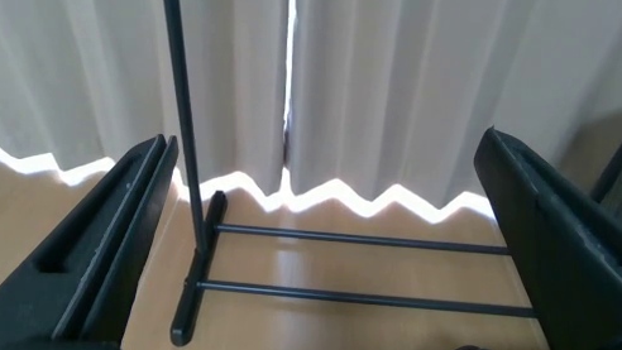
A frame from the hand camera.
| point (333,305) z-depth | 87.1 centimeters. |
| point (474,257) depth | 98.9 centimeters. |
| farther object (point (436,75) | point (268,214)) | Point (268,214). |
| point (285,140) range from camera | 99.9 centimeters. |
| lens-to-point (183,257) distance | 93.5 centimeters. |
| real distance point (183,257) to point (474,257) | 67.4 centimeters. |
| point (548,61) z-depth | 84.6 centimeters. |
